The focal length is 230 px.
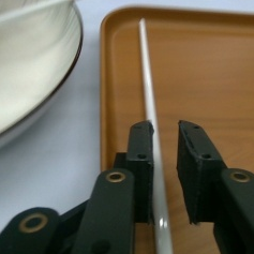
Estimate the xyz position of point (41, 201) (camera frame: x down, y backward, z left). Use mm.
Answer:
(35, -110, 40)

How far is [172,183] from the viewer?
115mm

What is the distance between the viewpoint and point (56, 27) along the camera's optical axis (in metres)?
0.160

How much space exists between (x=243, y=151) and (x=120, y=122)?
0.240ft

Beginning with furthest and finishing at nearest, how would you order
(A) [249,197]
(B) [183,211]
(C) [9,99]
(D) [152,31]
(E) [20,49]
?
(D) [152,31] → (E) [20,49] → (C) [9,99] → (B) [183,211] → (A) [249,197]

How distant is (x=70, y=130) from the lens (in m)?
0.133

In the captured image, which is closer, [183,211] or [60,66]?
[183,211]

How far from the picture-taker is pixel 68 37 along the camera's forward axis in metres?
0.147

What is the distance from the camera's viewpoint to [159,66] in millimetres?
164

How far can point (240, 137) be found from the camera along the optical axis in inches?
5.33

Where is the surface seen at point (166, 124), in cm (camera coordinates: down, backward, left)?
(-0.1, -13.6, -2.4)

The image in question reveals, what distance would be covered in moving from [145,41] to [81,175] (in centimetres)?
11.2

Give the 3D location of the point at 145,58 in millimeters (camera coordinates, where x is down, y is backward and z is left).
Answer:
(-48, -163, -13)

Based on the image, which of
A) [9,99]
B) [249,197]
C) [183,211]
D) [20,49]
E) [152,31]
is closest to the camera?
[249,197]

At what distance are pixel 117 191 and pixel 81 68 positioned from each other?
11.8cm

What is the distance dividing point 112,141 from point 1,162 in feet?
0.185

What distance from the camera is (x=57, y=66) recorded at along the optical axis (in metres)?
0.143

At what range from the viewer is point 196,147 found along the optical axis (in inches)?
3.08

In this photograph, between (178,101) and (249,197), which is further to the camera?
(178,101)

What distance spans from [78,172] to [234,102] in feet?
0.357

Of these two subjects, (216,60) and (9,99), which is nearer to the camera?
(9,99)

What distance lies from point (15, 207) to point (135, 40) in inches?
5.41

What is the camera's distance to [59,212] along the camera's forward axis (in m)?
0.108
